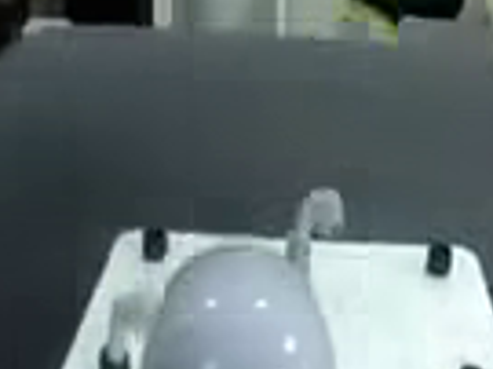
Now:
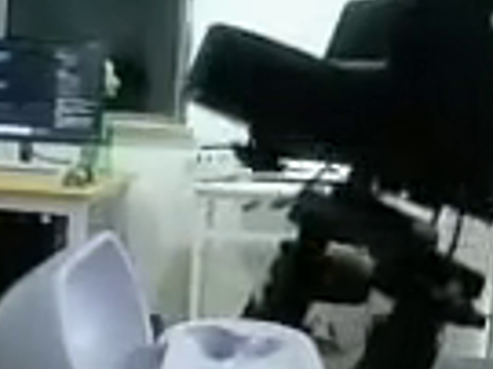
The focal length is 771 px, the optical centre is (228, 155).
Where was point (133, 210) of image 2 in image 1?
out of view
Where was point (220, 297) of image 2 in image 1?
[307, 8]
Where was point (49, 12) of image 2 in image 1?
out of view
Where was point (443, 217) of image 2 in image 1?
moved
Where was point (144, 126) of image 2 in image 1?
out of view
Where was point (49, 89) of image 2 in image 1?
out of view
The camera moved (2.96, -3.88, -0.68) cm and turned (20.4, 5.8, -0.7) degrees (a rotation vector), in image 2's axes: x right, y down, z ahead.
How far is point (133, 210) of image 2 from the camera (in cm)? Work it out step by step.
Match in image 1: out of view, so can't triangulate
Estimated depth ≈ 266.2 cm
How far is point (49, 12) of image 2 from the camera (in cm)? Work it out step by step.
Match in image 1: out of view, so can't triangulate
Estimated depth ≈ 302.7 cm
